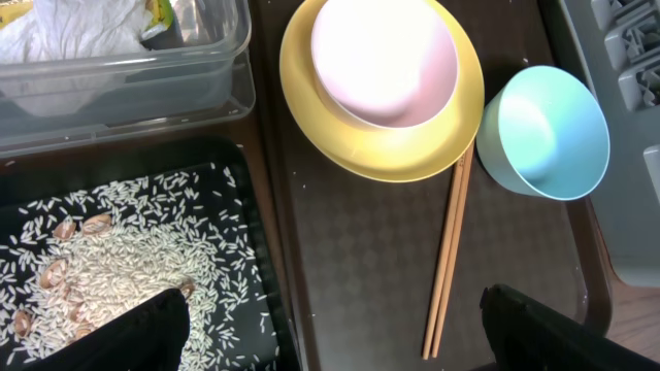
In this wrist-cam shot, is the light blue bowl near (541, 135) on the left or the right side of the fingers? right
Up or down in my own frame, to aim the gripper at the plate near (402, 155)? down
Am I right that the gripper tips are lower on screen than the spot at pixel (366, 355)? no
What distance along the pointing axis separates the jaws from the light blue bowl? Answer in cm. 25.1
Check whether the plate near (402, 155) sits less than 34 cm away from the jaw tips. yes
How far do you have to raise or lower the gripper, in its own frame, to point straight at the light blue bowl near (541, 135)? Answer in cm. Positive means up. -2.8
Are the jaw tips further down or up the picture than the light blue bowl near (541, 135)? down
